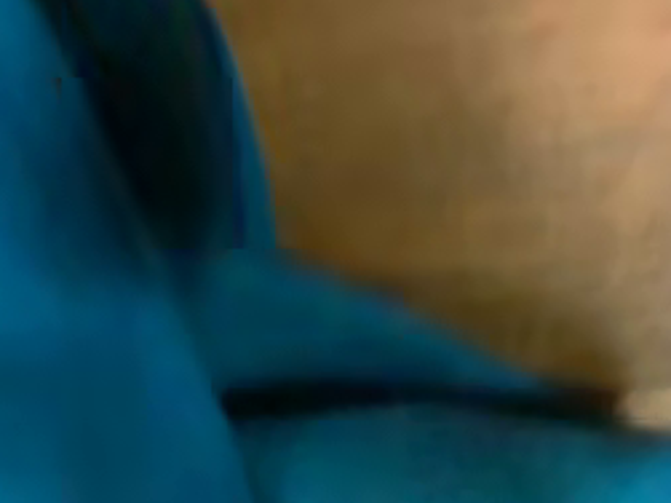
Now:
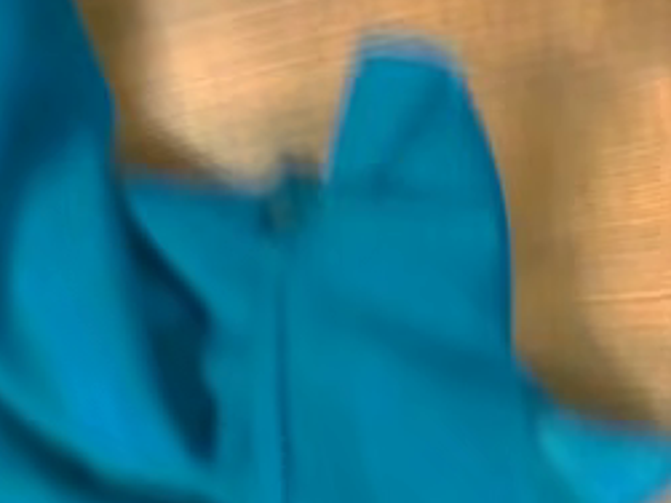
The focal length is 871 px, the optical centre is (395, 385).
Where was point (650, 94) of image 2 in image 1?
out of view
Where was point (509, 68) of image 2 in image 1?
out of view
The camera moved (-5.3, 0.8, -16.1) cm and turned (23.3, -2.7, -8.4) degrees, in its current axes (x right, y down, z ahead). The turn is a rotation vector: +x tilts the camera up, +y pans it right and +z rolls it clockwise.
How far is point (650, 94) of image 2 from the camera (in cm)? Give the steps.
In image 1: out of view, so can't triangulate
Depth ≈ 27.7 cm
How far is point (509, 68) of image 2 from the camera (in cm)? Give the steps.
In image 1: out of view, so can't triangulate
Depth ≈ 28.7 cm
